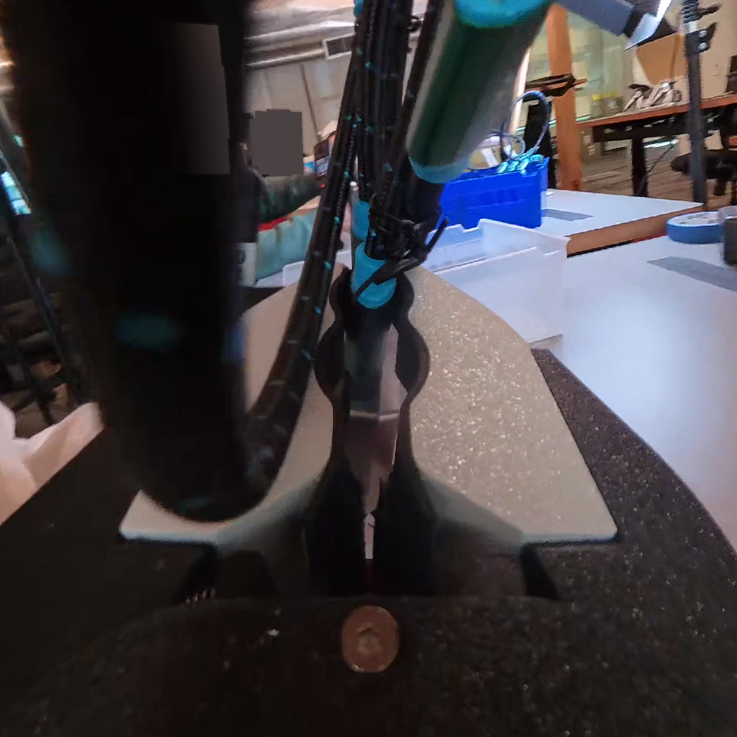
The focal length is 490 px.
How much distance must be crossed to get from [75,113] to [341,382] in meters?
0.084

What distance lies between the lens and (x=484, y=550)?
70mm

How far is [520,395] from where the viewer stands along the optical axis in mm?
86

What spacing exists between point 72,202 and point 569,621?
65 millimetres

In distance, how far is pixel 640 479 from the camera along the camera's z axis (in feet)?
0.242

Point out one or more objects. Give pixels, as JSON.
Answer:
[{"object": "black braided cable", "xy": [316, 302]}]

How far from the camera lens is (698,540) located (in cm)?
6.7

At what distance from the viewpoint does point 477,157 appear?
4.156 feet

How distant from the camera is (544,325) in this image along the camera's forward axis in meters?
0.511

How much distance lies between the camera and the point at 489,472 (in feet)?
0.246

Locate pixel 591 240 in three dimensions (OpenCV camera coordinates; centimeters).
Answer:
(35.9, -21.2, 75.9)

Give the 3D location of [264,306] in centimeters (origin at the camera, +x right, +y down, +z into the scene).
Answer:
(-2.2, -1.5, 10.7)

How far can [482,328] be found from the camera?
0.330 feet

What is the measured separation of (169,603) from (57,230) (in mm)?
43
